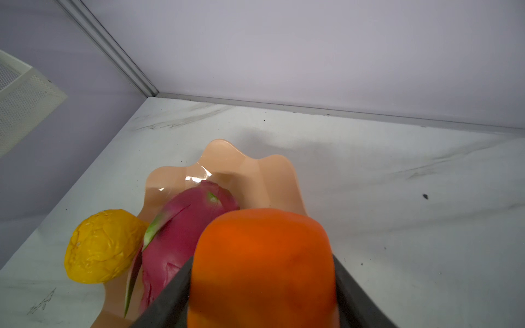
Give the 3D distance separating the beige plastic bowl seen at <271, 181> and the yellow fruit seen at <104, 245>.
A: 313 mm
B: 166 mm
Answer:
B: 166 mm
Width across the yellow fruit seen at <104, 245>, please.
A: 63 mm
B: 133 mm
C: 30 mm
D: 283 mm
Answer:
A: 63 mm
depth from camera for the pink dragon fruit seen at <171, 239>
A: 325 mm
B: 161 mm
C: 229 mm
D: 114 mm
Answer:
B: 161 mm
